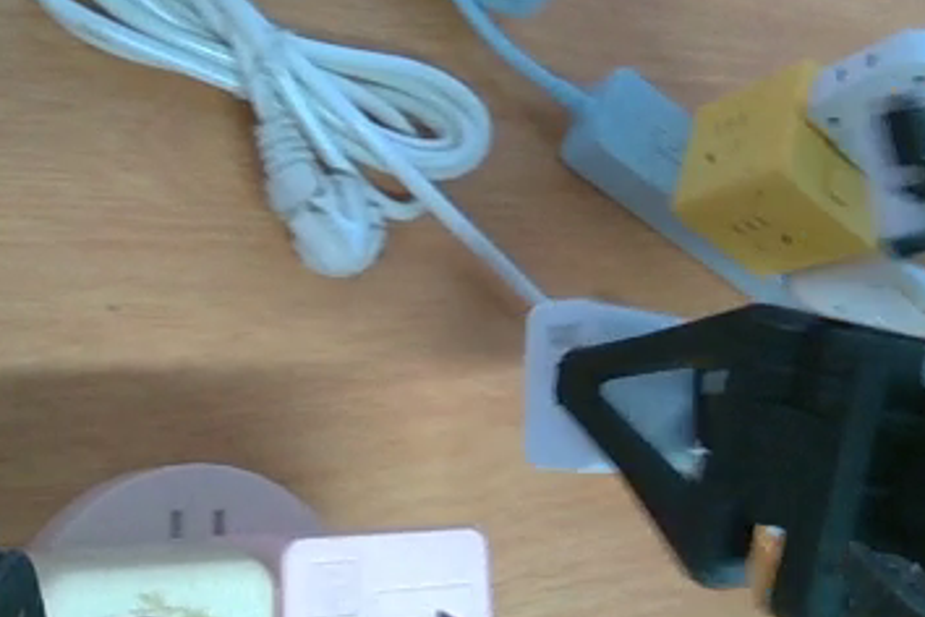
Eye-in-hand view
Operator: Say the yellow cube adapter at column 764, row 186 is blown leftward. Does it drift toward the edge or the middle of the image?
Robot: The middle.
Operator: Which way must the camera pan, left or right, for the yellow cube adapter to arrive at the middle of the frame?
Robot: Right.
